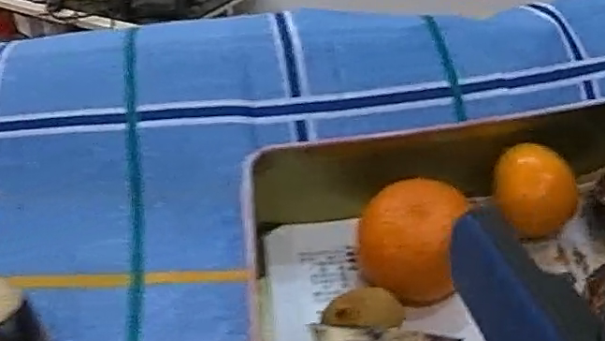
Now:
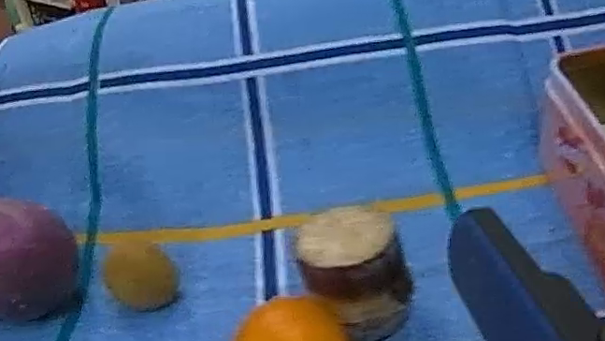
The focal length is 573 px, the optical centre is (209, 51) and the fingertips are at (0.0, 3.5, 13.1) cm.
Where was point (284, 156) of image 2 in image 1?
out of view
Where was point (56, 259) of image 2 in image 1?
out of view
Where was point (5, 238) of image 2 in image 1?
out of view
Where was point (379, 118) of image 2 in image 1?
[93, 191]
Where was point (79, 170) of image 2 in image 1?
out of view
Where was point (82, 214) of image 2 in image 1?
out of view
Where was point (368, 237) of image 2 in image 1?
out of view
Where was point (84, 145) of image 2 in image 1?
out of view
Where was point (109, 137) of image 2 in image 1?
out of view
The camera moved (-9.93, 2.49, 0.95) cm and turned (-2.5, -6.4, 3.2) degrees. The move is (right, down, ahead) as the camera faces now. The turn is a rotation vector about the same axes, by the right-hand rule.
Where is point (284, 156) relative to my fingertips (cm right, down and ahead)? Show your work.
In image 1: out of view, so can't triangulate
Estimated depth ≈ 25.2 cm
Right of the camera = (x − centre x) × depth / focal length = (284 − 209) × 25.2 / 573 = 3.3 cm
Down from the camera = (y − centre y) × depth / focal length = (156 − 51) × 25.2 / 573 = 4.6 cm
Offset = (right, down, depth) − fingertips = (3.3, 4.6, 25.2) − (0.0, 3.5, 13.1) = (3.3, 1.1, 12.1) cm
Is that point where the fingertips would close? no
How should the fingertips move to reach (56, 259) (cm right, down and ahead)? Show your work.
In image 1: out of view, so can't triangulate
Estimated depth ≈ 19.9 cm
Right of the camera ≈ -5.7 cm
Down from the camera ≈ 7.8 cm
Offset = (right, down, depth) − fingertips = (-5.7, 7.8, 19.9) − (0.0, 3.5, 13.1) = (-5.7, 4.3, 6.8) cm
Is that point where the fingertips would close? no
